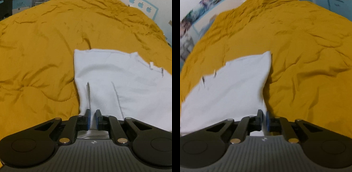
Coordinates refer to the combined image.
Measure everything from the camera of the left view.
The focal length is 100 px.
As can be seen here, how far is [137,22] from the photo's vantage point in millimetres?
863

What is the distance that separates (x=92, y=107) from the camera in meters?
0.168

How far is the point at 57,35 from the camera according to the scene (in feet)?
0.986

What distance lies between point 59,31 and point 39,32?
2.97 inches

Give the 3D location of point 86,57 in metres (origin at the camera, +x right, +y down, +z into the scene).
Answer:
(0.001, -0.073, 0.252)

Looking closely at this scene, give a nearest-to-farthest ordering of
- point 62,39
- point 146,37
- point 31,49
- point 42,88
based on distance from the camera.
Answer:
point 42,88
point 31,49
point 62,39
point 146,37

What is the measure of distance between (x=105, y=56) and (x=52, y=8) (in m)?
0.600

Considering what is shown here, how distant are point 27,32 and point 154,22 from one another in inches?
61.82

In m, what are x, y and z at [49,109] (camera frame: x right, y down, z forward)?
(-0.062, 0.039, 0.156)

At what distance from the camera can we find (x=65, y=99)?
0.584 ft

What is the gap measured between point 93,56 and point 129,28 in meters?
0.575

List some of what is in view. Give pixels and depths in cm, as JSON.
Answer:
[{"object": "mustard-yellow bedspread", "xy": [27, 59], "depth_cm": 20.6}, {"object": "small white garment", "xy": [126, 84], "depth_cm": 22.6}]

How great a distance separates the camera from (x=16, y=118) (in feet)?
0.418

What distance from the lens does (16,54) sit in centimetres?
20.9

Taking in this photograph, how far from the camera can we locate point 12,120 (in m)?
0.123

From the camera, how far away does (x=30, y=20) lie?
1.148ft

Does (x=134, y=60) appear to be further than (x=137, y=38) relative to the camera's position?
No

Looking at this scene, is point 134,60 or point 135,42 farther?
point 135,42
